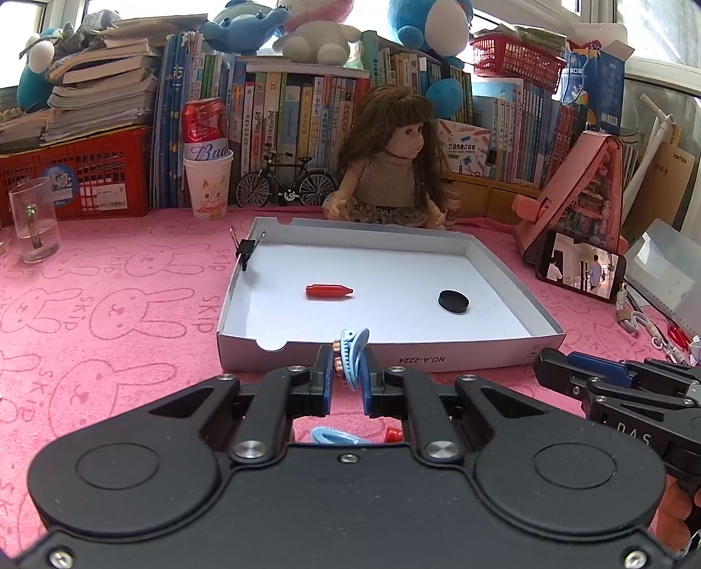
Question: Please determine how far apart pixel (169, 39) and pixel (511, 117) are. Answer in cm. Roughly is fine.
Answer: 64 centimetres

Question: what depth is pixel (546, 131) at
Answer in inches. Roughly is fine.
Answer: 24 inches

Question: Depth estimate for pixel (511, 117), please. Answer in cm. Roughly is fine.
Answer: 55 centimetres

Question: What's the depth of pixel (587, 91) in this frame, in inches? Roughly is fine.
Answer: 21 inches

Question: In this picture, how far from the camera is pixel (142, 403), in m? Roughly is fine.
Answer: 0.18 metres

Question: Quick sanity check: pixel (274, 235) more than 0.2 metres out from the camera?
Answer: yes

